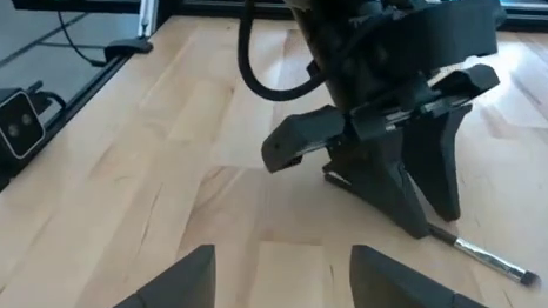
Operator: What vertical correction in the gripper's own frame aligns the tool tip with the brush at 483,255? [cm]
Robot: Down: 6.6 cm
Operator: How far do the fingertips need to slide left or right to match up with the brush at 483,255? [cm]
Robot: Right: 14.0 cm
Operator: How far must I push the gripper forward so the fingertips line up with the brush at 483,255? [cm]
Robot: 12.0 cm
